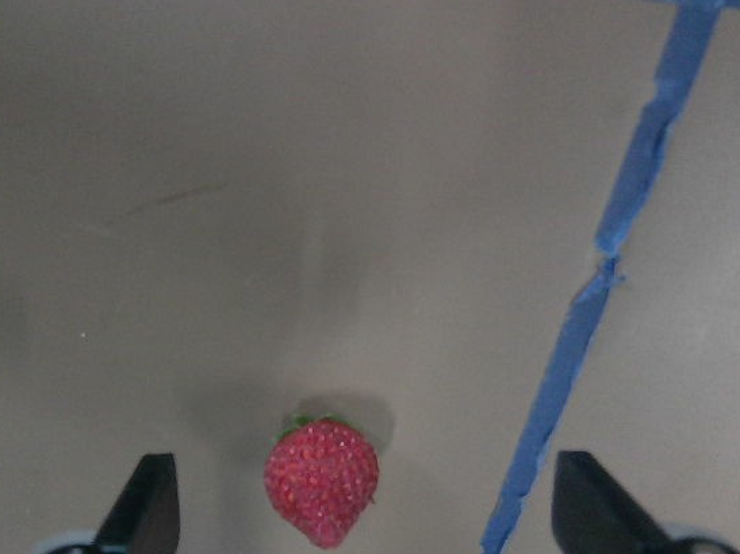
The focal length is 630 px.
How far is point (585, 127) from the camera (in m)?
0.147
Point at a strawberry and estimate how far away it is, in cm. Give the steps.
Location: (321, 466)
Opposite edges: (288, 521), (356, 430)
Apparent span = sqrt((356 - 288)^2 + (521 - 430)^2) = 114 px
Actual span: about 3.0 cm
Depth = focal length * actual span / apparent span = 630 * 3.0 / 114 = 16.6 cm
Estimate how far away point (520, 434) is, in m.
0.189
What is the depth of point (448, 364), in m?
0.176
